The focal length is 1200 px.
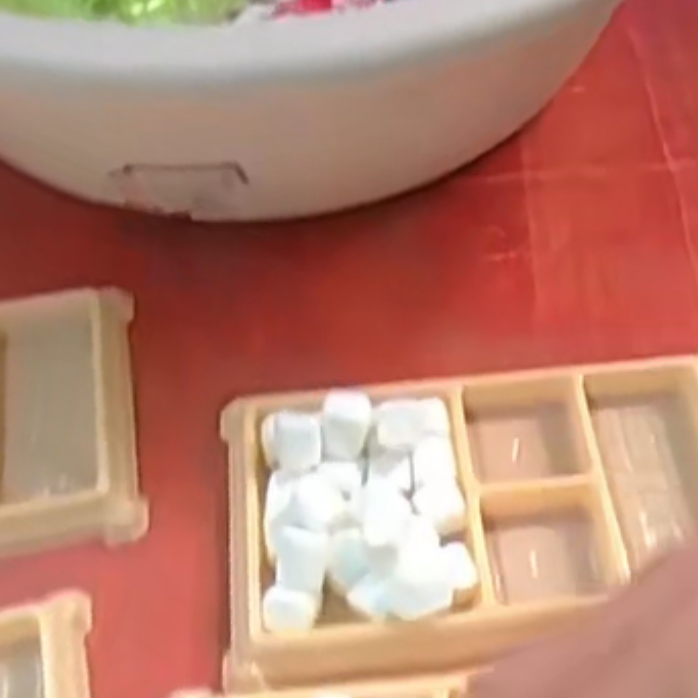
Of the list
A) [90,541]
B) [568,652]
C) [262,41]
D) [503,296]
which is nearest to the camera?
[568,652]

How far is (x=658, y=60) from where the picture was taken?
411mm

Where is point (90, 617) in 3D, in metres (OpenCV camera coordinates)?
(-0.064, 0.066, 0.311)

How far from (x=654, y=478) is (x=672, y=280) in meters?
0.07

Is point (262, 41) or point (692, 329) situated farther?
point (692, 329)

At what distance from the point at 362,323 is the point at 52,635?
0.12 m

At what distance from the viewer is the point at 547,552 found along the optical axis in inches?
12.52

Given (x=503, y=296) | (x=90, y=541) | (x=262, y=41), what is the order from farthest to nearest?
1. (x=503, y=296)
2. (x=90, y=541)
3. (x=262, y=41)

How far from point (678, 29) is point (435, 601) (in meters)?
0.23

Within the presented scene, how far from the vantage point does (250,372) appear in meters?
0.36

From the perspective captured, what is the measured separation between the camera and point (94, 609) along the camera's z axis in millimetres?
313

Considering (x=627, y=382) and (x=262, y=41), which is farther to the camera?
(x=627, y=382)

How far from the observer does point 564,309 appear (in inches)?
14.09

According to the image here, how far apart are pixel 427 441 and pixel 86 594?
9.5cm

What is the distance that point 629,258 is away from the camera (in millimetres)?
369

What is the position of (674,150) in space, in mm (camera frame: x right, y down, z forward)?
(111, -68, 398)

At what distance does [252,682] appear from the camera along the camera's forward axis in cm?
29.7

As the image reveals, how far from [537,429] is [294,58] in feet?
0.43

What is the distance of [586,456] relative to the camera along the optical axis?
1.088 feet

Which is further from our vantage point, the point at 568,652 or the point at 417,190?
the point at 417,190

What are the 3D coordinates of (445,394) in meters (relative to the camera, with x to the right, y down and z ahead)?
(0.027, 0.012, 0.330)

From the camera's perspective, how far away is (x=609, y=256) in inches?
14.51

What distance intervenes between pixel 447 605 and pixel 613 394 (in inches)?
3.22
